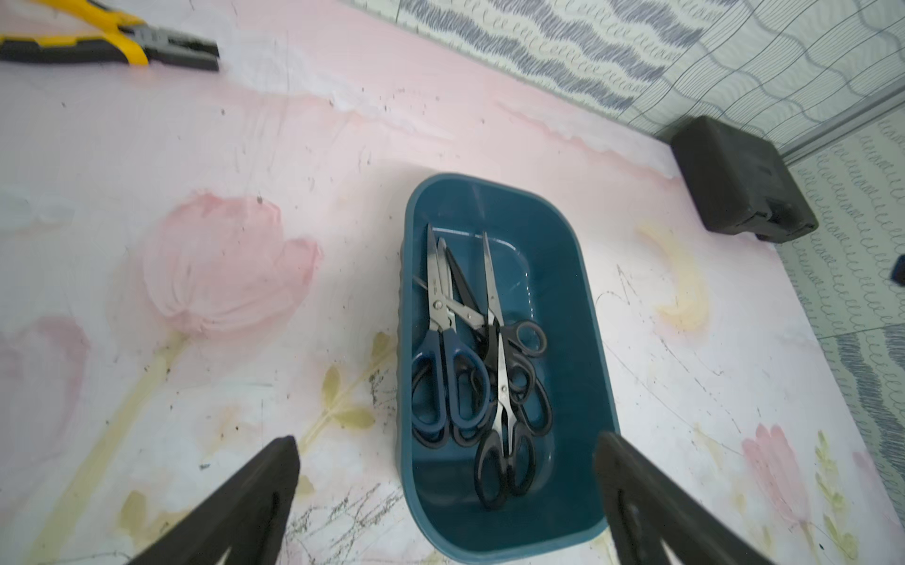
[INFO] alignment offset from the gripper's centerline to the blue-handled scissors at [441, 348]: 0.6 centimetres left, 8.3 centimetres down.
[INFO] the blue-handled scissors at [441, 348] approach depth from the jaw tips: 15.1 centimetres.
